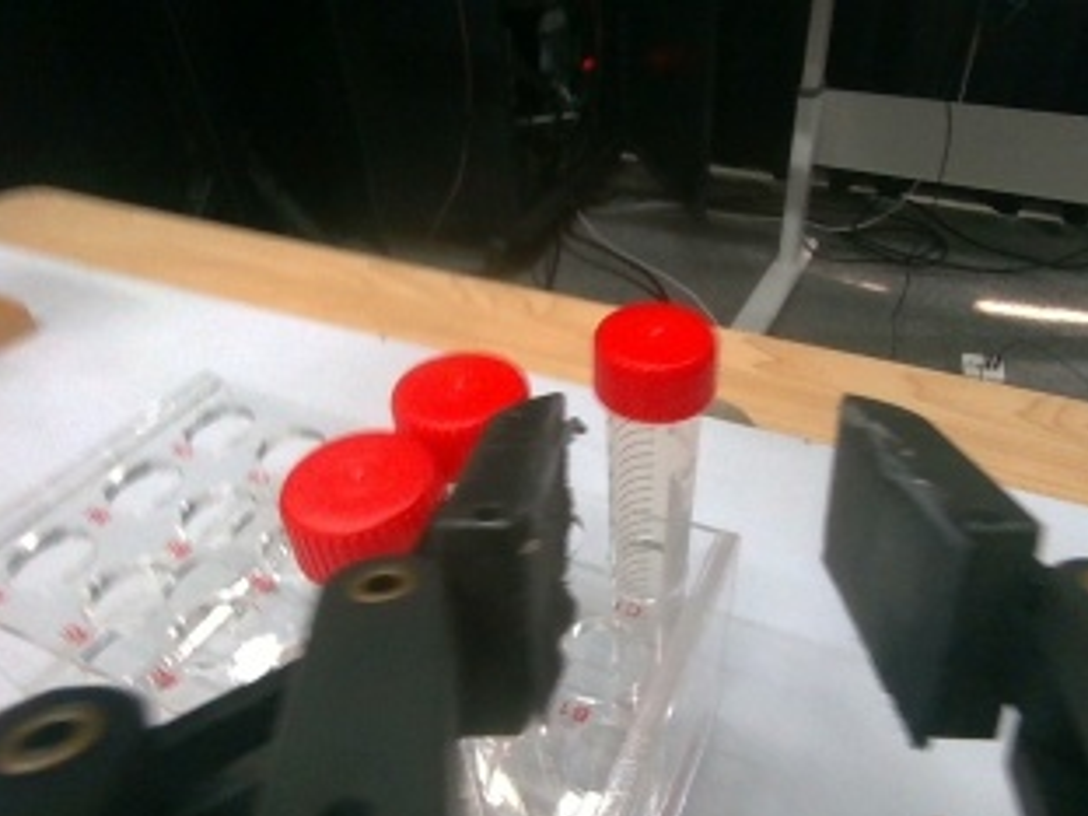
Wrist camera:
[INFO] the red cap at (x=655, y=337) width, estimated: 1.9 cm
